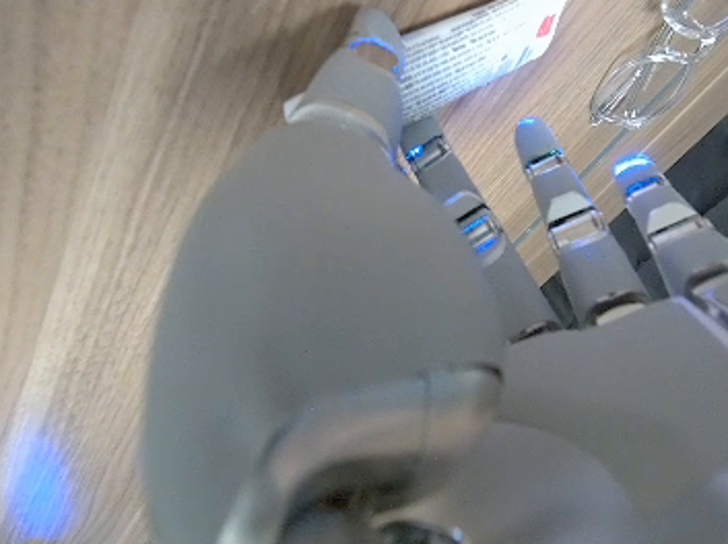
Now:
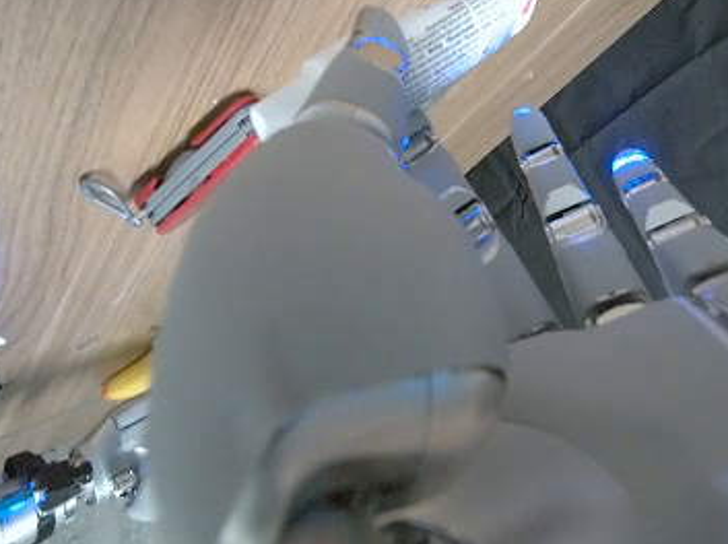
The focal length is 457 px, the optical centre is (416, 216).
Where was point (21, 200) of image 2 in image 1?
[113, 457]
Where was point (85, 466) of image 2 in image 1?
out of view
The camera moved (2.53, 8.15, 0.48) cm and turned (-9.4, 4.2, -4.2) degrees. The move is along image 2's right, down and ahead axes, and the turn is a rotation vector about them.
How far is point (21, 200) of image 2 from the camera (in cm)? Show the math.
In image 1: (113, 457)
Lens distortion: small, but non-square pixels can throw off triangulation
Depth by eye: about 26.9 cm
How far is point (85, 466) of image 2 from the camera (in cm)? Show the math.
In image 1: out of view, so can't triangulate
Depth by eye: about 44.7 cm
